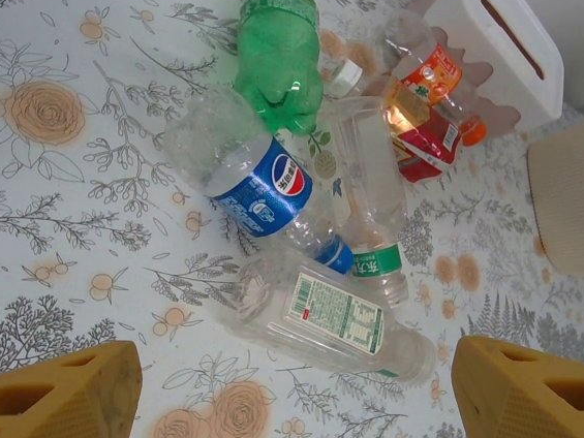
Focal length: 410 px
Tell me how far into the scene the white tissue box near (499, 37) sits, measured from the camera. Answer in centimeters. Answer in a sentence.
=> The white tissue box near (499, 37) sits about 40.1 cm away.
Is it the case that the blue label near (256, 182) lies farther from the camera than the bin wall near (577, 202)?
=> No.
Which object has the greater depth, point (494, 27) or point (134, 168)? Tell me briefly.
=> Point (494, 27).
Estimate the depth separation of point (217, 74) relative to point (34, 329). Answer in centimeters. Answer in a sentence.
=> That's about 9.6 cm.
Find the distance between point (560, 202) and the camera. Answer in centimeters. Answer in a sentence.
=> Its depth is about 52.6 cm.
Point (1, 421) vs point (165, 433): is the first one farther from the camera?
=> No.
